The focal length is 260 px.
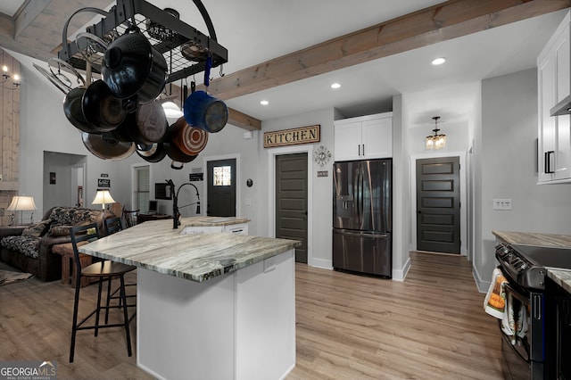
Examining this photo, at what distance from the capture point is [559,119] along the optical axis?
167 centimetres

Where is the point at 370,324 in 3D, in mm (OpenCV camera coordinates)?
(821, 1294, 2484)

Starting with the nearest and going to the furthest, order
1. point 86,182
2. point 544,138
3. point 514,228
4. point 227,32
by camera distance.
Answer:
1. point 544,138
2. point 227,32
3. point 514,228
4. point 86,182

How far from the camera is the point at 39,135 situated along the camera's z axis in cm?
573

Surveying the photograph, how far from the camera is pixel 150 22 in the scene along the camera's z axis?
1284 millimetres

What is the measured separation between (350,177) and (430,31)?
226cm

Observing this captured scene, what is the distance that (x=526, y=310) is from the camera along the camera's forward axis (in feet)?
4.64

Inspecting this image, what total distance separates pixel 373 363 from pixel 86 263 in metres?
3.77

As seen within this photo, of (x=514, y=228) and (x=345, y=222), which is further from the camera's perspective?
(x=345, y=222)

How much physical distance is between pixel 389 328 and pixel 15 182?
23.1 feet

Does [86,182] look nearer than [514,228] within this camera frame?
No

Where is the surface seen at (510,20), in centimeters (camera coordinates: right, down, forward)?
(166, -125, 190)

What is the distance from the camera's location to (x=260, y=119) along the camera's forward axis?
16.3 ft

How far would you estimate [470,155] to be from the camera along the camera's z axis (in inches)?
186

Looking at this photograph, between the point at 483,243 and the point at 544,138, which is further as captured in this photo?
the point at 483,243

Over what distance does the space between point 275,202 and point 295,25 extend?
125 inches

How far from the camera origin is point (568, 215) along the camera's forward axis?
282 centimetres

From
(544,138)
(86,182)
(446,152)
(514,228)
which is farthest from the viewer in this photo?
(86,182)

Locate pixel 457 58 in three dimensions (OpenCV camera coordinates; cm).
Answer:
(183, -140, 275)

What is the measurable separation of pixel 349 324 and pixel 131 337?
196 centimetres

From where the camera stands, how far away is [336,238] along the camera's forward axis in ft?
13.6

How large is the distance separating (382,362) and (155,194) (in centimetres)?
658

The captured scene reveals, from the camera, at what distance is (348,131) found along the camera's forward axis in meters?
4.16
